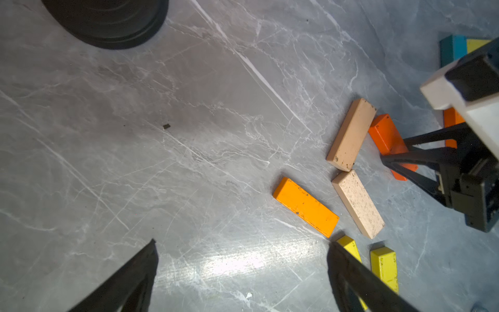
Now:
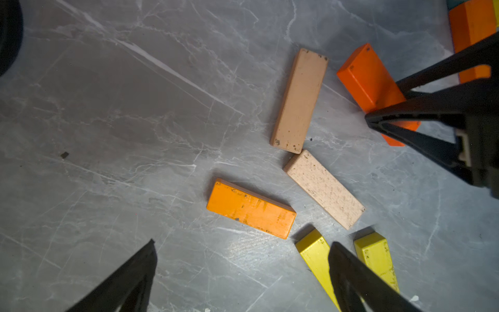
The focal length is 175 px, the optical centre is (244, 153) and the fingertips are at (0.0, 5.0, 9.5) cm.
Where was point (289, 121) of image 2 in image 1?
[347, 146]
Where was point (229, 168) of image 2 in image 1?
[293, 171]
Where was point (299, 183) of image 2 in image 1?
[345, 194]
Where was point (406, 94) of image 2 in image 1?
[409, 148]
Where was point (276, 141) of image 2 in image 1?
[336, 158]
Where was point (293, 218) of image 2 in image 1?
[336, 221]
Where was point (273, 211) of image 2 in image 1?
[323, 212]
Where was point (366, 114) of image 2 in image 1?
[383, 156]
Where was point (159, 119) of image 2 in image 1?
[251, 119]
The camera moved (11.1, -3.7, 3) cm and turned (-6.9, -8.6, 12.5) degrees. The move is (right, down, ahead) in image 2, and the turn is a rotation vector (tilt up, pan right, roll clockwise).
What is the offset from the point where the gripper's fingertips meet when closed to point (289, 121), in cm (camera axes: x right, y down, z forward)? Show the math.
Same point in image 1: (347, 146)
Lens distortion: small
Corrected for the turn = (347, 146) rotated by (6.9, 8.6, -12.5) degrees = (382, 95)
Parallax in x = 382 - 289 = 93 px
Pixels from centre = 382 - 244 = 138 px
Depth = (focal length · move right - pixels from centre · move ahead) / parallax = (175 · 11.1 - 138 · 3) / 93 = (1942.5 - 414) / 93 = 1528.5 / 93 = 16.4 cm
Right of the camera ≈ 4.3 cm
Down from the camera ≈ -2.8 cm
Offset = (right, down, depth) - fingertips = (4.3, -2.8, 16.4) - (0.0, 5.0, 9.5) = (4.3, -7.8, 6.9) cm
Between the fingers? no
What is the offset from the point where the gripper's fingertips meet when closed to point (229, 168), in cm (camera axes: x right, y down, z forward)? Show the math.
Same point in image 1: (293, 171)
Lens distortion: small
Corrected for the turn = (293, 171) rotated by (6.9, 8.6, -12.5) degrees = (323, 136)
Parallax in x = 323 - 229 = 94 px
Pixels from centre = 323 - 244 = 79 px
Depth = (focal length · move right - pixels from centre · move ahead) / parallax = (175 · 11.1 - 79 · 3) / 94 = (1942.5 - 237) / 94 = 1705.5 / 94 = 18.1 cm
Right of the camera = (x - centre x) · depth / focal length = (229 - 244) · 18.1 / 175 = -1.6 cm
Down from the camera = (y - centre y) · depth / focal length = (168 - 153) · 18.1 / 175 = 1.6 cm
Offset = (right, down, depth) - fingertips = (-1.6, 1.6, 18.1) - (0.0, 5.0, 9.5) = (-1.6, -3.4, 8.6) cm
Between the fingers? no
